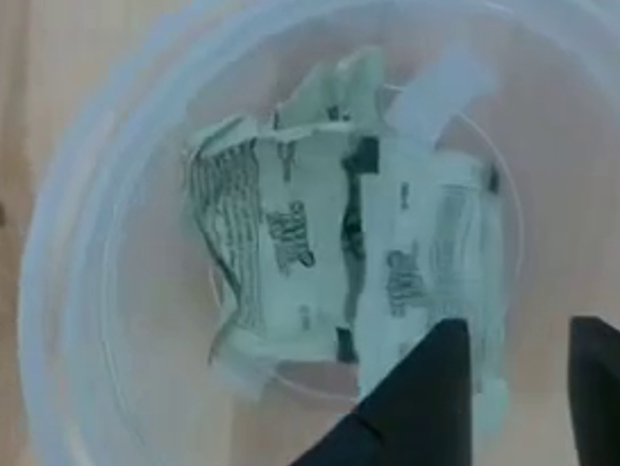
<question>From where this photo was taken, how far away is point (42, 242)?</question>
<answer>14.5 centimetres.</answer>
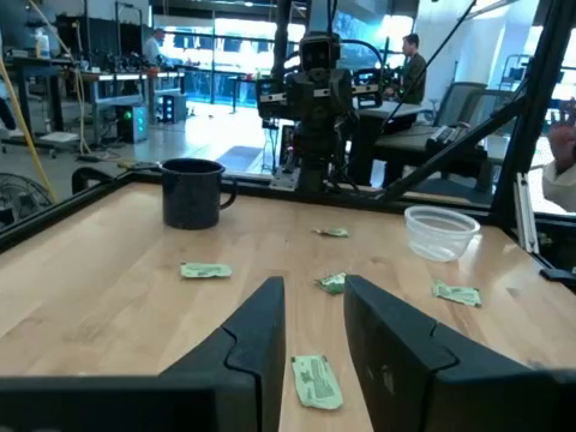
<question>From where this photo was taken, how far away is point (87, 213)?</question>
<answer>60.5 centimetres.</answer>
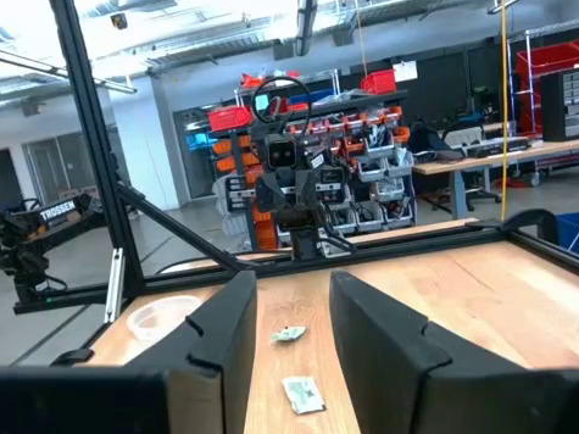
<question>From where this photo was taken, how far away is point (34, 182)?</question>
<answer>471.9 centimetres.</answer>
